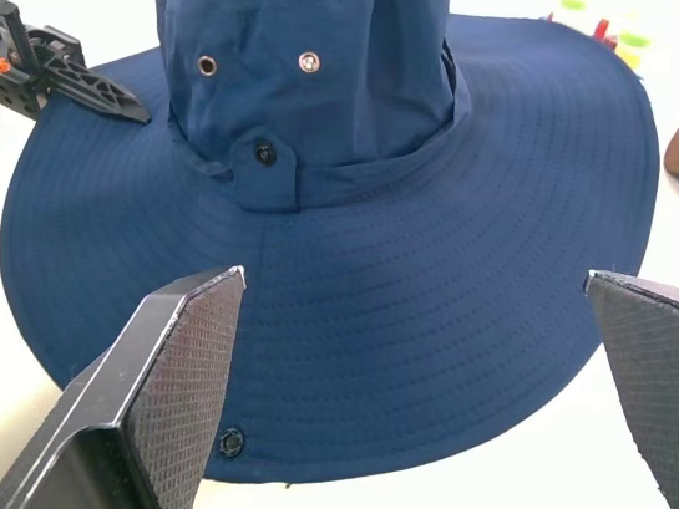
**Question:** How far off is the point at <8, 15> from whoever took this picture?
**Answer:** Its depth is about 25.8 centimeters.

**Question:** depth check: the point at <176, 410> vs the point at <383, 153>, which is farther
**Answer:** The point at <383, 153> is deeper.

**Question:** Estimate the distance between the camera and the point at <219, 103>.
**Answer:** I'd estimate 17.6 centimeters.

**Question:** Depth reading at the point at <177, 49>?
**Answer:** The depth is 17.4 centimeters.

